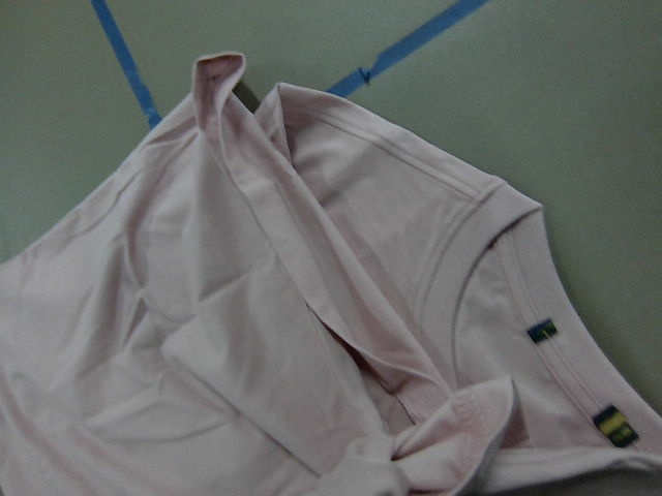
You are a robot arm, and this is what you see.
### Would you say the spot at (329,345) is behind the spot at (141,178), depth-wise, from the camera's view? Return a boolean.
False

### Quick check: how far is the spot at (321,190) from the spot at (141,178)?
Approx. 12.0 centimeters.

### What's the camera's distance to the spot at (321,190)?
Approx. 26.6 centimeters.

